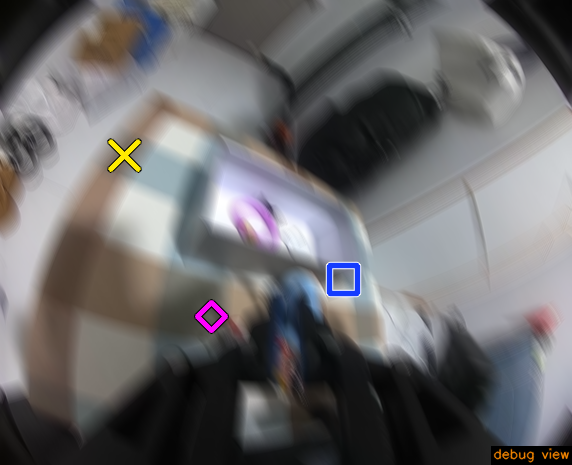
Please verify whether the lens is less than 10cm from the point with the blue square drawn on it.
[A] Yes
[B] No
B
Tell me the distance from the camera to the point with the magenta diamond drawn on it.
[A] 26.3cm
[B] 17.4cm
B
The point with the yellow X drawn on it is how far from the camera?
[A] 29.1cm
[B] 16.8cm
B
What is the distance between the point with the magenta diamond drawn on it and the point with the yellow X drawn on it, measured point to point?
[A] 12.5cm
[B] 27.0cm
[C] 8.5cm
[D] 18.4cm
D
